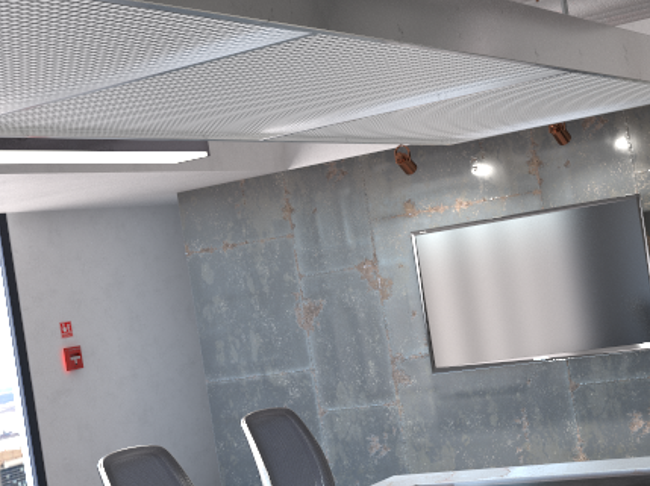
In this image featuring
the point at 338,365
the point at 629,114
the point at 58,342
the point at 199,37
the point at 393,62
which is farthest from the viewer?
the point at 58,342

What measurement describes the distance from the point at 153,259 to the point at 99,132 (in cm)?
665

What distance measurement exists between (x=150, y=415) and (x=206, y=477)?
2.75 feet

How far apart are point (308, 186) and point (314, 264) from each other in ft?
1.79

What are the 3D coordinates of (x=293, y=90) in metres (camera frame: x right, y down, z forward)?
(-0.10, -0.48, 4.21)

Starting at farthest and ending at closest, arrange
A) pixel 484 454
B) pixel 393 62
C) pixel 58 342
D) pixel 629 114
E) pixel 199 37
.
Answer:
1. pixel 58 342
2. pixel 484 454
3. pixel 629 114
4. pixel 393 62
5. pixel 199 37

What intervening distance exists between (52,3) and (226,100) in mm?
1611

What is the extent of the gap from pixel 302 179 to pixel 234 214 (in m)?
0.64

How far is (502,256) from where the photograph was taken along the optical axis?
857 centimetres

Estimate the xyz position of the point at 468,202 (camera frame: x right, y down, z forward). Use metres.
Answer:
(0.95, -0.27, 8.81)

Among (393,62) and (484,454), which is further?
(484,454)

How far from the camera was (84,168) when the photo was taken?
7.82m

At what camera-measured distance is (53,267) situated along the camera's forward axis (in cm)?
1016

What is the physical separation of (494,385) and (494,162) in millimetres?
1465

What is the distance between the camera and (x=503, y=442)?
346 inches

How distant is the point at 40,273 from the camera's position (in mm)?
10029

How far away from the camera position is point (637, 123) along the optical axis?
817 centimetres

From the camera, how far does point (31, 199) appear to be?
8922 mm

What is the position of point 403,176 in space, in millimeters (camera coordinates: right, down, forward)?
(535, -450, 9067)

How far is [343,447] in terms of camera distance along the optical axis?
9446 millimetres

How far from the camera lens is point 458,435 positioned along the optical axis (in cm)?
896

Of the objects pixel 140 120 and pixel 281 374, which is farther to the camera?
pixel 281 374

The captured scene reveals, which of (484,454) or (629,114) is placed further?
(484,454)
